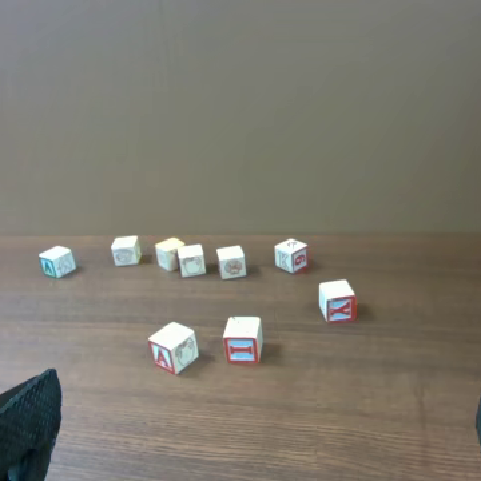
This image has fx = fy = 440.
Query: gripper pushed 600 millimetres where it points... still short of the cat cube located at [337, 299]? Yes or no?
Result: No
Query: Determine whether the cat cube located at [337, 299] is positioned to the right of the gripper in the frame. Yes or no?
Result: Yes
Query: how far do I still have to push forward to be even with the pale cube located at [230, 254]
Result: 392 millimetres
Query: Should the end effector go left or right so it's aligned with the pale cube located at [230, 254]?
Result: Left
